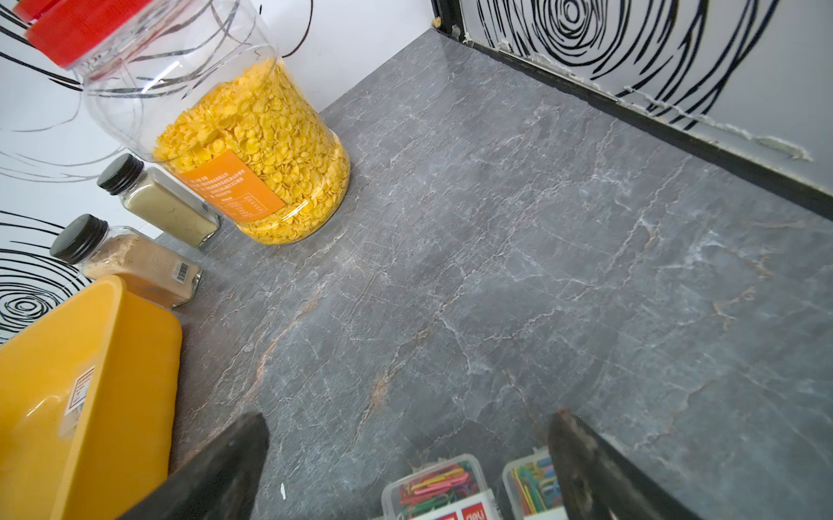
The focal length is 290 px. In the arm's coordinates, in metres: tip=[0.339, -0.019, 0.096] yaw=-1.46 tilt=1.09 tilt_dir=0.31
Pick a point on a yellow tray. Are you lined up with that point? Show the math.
Yellow tray: at (82, 456)
Where the gripper would land if lowered vertically: (464, 445)
Error right in the image ~ -0.212 m
Error up in the image ~ -0.007 m
Image right, in the arm's axes = (cos(yaw), sin(yaw)) = (cos(-1.46), sin(-1.46)) = (0.111, -0.994)
Image up, in the arm's axes = (-sin(yaw), cos(yaw)) = (0.994, 0.111)
Move = error right * image right + error up * image up = -0.212 * (0.111, -0.994) + (-0.007) * (0.994, 0.111) = (-0.030, 0.210) m
Target = tip + move = (0.339, -0.019) + (-0.030, 0.210) = (0.309, 0.191) m
Length of the move = sqrt((-0.030)**2 + 0.210**2) = 0.212 m
Lined up (within 0.02 m)? 0.212 >= 0.02, so no
